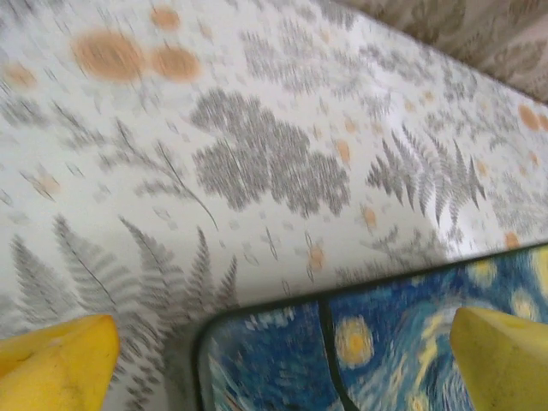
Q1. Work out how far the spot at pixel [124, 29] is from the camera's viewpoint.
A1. 22.3 cm

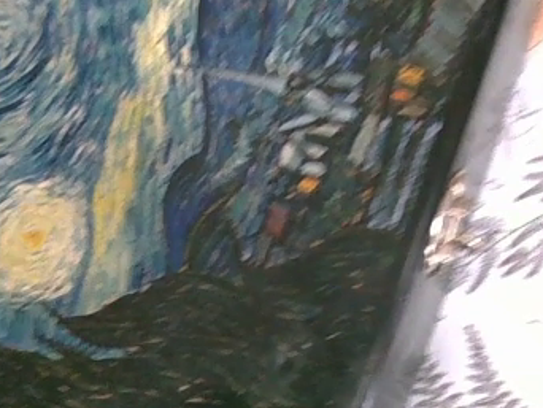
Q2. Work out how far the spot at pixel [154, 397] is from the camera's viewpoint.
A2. 13.5 cm

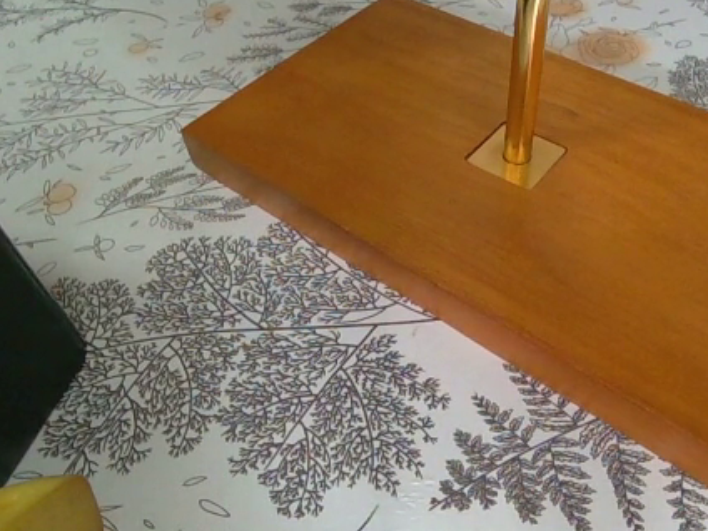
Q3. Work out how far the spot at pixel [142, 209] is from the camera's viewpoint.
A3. 24.4 cm

